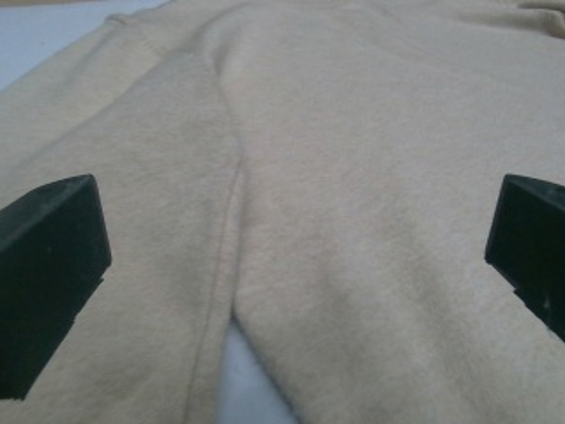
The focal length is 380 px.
The distance between the lens and the spot at pixel (219, 156) is 19 cm.
Seen from the camera, the spot at pixel (415, 154) lies at a depth of 22 cm.
The distance from the camera to the spot at pixel (85, 232) is 8 cm.
The camera is separated from the spot at pixel (366, 55) by 32 cm.
In the real scene, the spot at pixel (219, 156) and the spot at pixel (200, 225) are separated by 4 cm, point to point.
